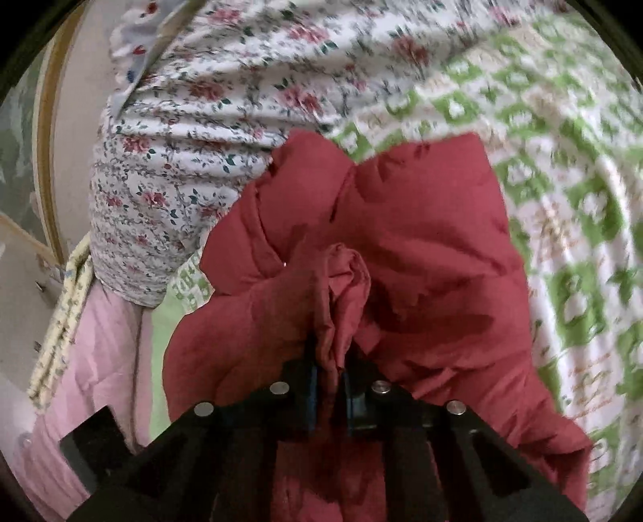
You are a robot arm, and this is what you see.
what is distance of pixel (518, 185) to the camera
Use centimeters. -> Approx. 12.7 centimeters.
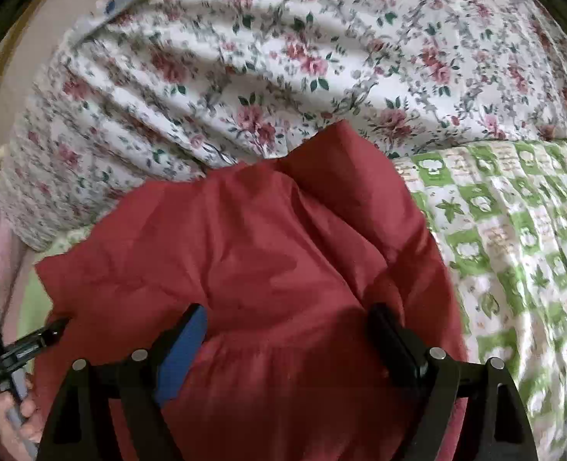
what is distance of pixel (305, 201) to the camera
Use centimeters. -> Approx. 13.6 centimeters.
